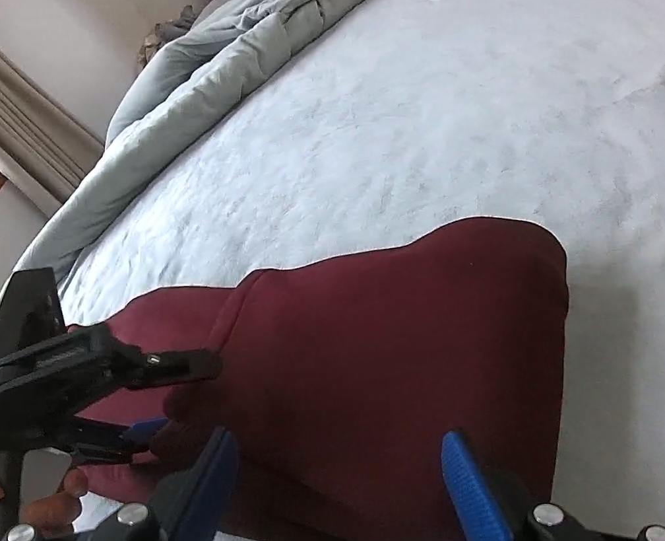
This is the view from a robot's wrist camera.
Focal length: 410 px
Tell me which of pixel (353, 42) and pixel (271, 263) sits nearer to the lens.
Pixel (271, 263).

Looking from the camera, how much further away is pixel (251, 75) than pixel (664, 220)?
67.6 cm.

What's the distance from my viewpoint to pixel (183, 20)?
167.9 cm.

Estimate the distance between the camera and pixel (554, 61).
34.2 cm.

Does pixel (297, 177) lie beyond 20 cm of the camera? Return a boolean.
True

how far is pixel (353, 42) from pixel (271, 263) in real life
62.1 cm.

